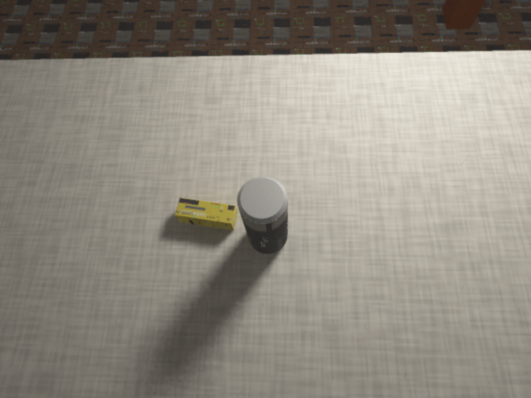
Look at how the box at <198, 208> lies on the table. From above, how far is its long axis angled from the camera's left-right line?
10°
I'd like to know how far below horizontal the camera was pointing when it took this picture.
67°
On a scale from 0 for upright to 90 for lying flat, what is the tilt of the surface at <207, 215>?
89°
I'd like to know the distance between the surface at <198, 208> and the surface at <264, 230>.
5 inches
